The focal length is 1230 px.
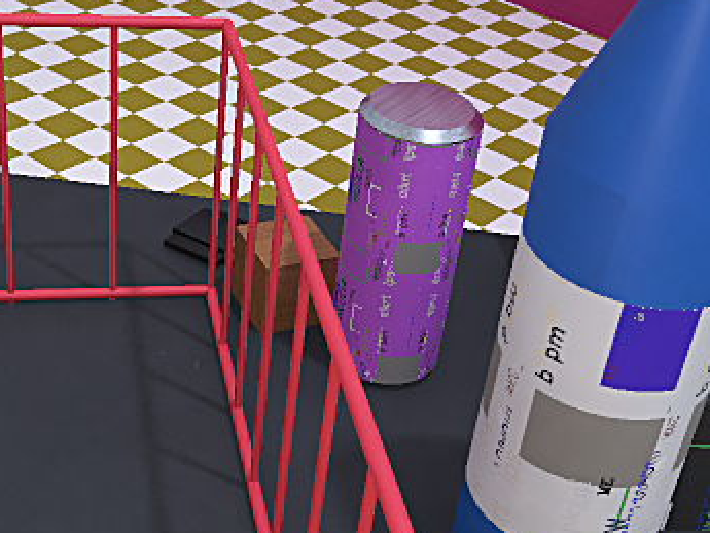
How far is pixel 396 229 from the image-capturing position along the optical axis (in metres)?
0.525

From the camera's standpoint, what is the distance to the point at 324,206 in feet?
2.336

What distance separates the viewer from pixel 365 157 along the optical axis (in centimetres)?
51.9

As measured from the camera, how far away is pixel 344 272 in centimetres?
55.4

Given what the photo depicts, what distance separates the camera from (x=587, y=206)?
14.73 inches

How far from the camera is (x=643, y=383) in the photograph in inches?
15.63

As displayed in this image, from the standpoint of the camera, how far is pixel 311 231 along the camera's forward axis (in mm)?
609

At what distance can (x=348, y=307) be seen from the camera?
55.7 centimetres

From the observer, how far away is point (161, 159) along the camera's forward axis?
737 mm

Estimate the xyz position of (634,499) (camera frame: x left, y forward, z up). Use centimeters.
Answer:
(-9.7, 42.8, -8.1)

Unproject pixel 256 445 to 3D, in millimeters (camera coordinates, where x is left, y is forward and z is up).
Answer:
(40, 491, -72)
